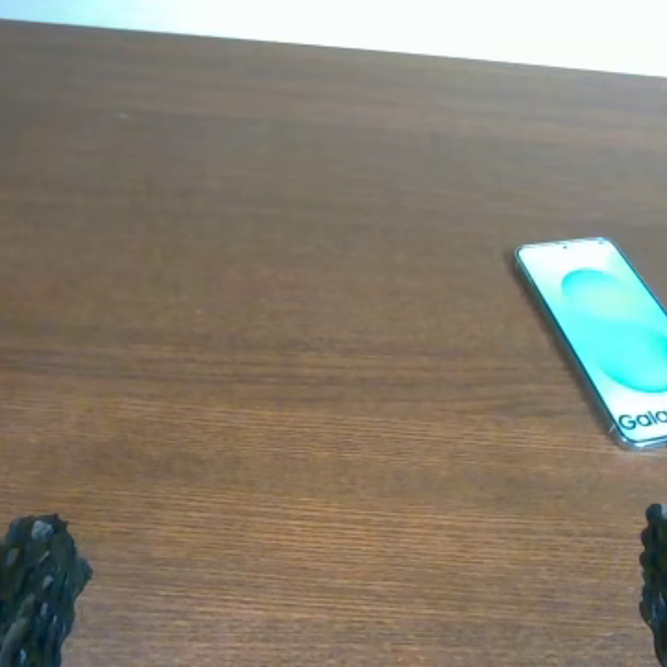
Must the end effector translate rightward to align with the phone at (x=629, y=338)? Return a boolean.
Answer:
True
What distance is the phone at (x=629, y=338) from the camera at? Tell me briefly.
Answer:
Estimated at 33.6 cm.
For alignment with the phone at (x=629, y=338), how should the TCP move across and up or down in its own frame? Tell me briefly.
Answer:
It's 14.7 cm to the right and 7.8 cm down.
